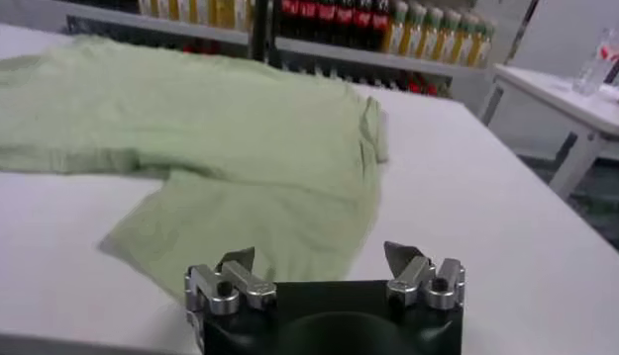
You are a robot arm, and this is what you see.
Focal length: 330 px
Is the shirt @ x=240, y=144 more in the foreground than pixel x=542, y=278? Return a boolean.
False

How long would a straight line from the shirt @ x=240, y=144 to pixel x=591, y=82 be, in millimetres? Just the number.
1059

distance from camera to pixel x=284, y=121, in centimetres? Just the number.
39.3

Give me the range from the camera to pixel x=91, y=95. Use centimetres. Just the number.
39.2

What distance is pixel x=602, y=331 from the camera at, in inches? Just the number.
8.3

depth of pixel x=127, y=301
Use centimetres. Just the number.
19.0

